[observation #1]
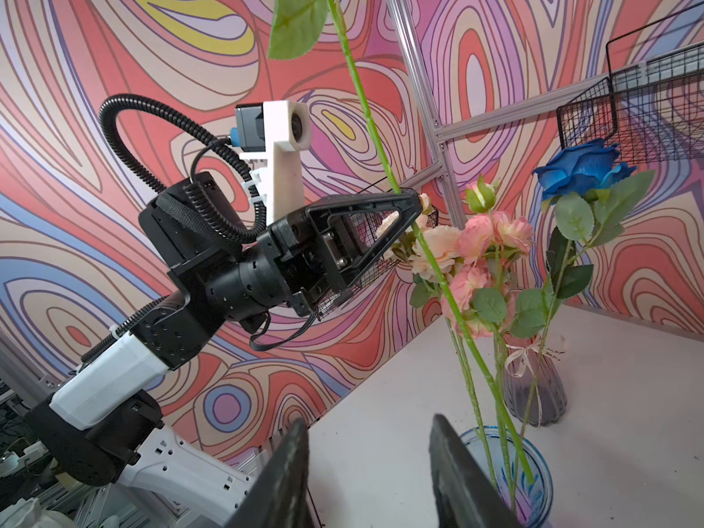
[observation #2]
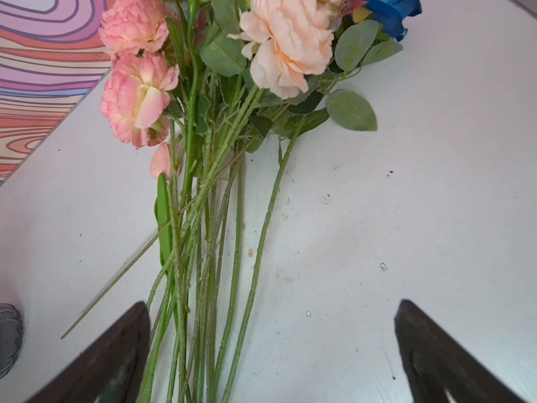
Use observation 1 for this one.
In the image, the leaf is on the right.
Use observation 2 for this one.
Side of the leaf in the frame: right.
